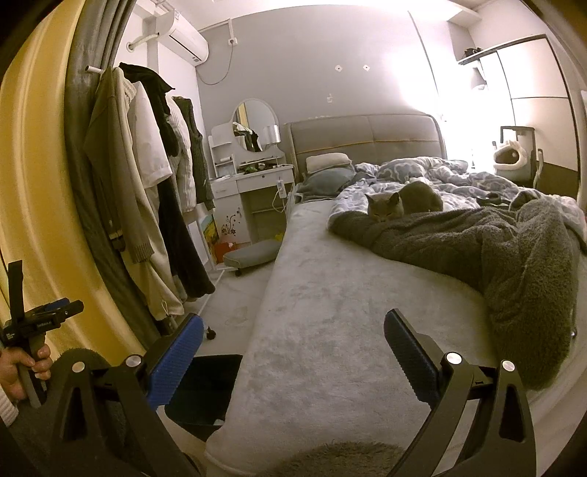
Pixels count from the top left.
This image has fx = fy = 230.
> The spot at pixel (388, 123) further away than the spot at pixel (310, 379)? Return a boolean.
True
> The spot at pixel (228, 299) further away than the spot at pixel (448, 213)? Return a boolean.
True
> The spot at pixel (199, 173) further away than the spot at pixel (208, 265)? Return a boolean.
False
